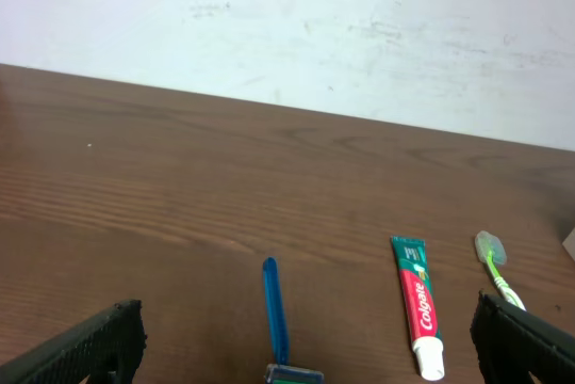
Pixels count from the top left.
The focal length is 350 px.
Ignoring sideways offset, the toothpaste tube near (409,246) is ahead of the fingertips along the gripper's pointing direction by 21.1 cm.
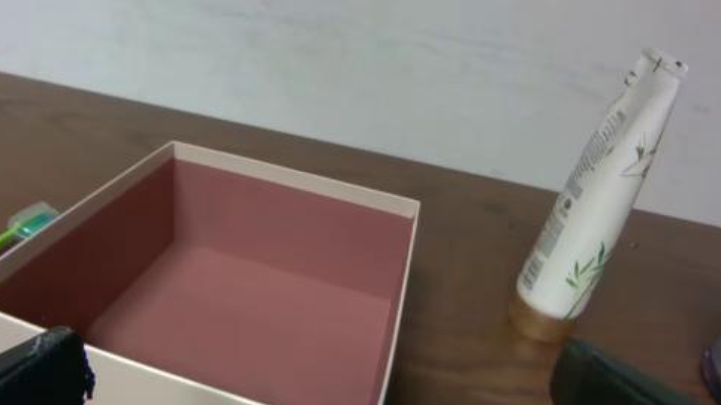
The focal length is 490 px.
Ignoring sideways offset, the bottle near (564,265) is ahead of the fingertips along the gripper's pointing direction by 20.5 cm.
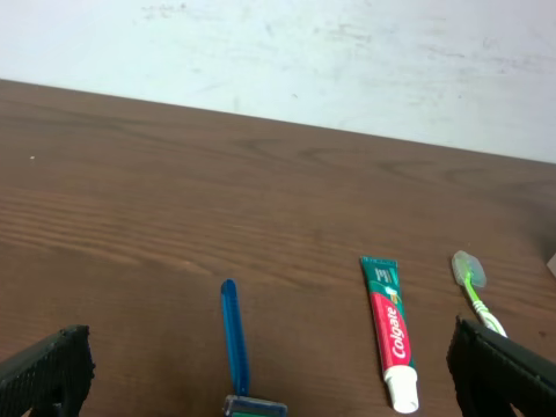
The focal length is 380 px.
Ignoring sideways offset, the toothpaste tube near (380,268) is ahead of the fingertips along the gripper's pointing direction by 21.2 cm.
